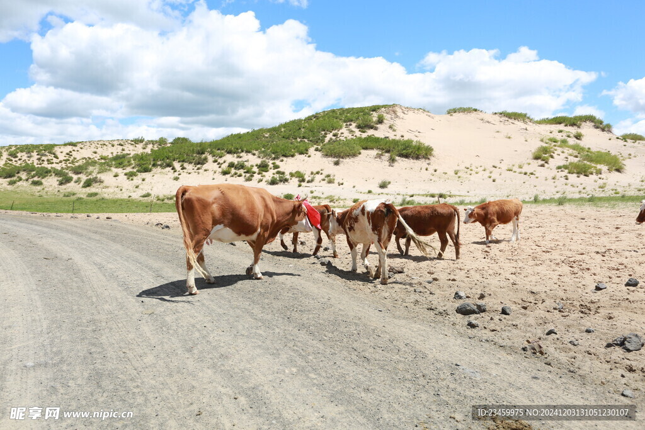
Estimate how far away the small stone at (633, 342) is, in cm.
565.2
